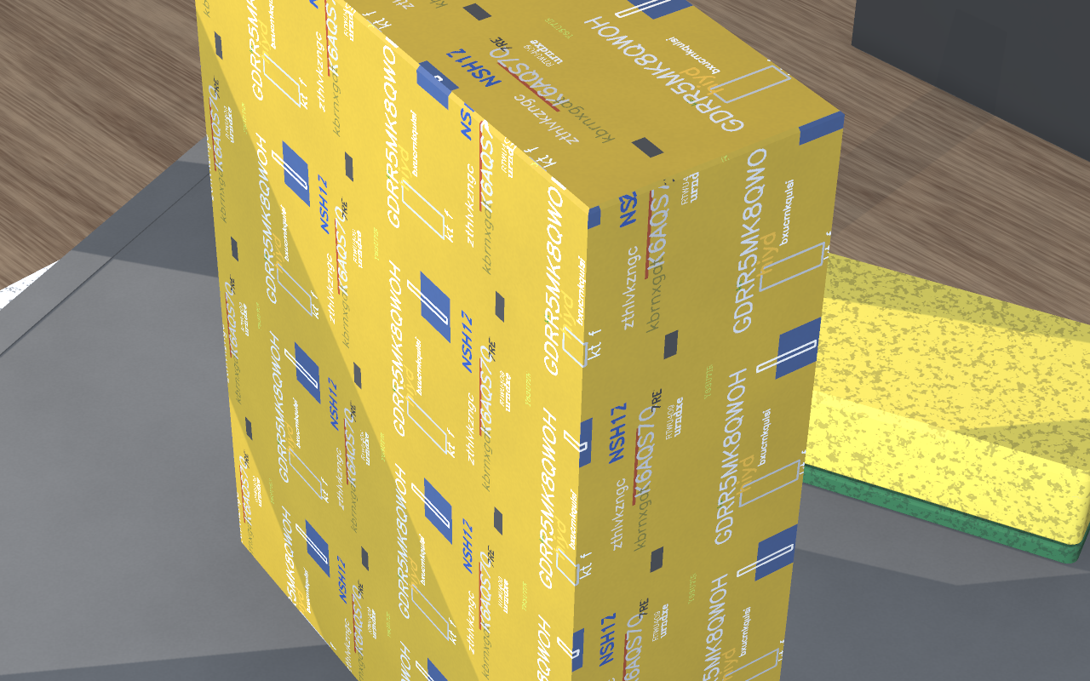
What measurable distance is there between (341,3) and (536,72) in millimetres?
46

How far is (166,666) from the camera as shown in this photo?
601 mm

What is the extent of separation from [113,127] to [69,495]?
239.8 centimetres

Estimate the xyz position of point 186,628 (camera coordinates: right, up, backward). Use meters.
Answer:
(-0.092, -0.074, -0.611)

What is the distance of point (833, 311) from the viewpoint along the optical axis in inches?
26.22

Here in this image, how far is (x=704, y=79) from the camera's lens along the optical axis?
1.478 feet

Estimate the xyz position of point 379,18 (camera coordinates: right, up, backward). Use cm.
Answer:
(-3.2, 6.3, -46.5)

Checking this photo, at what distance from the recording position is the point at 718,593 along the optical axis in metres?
0.505

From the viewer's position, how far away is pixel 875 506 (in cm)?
65.2

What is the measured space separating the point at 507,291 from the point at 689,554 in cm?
7.5

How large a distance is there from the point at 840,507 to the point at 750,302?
0.205 m

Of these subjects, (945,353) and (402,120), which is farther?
(945,353)

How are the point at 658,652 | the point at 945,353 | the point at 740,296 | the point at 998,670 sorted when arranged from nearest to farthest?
the point at 740,296, the point at 658,652, the point at 998,670, the point at 945,353

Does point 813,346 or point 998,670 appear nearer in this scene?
point 813,346

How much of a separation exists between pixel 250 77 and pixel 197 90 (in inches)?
101.64

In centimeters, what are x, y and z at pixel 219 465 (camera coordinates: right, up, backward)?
(-9.0, -3.4, -66.0)

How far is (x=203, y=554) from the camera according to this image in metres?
0.633

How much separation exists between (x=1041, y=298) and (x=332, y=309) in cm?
231.0

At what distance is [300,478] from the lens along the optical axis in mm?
582

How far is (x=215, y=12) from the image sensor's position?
1.721 ft

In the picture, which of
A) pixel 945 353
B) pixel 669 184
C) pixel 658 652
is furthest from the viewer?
pixel 945 353

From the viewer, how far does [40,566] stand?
62.8cm
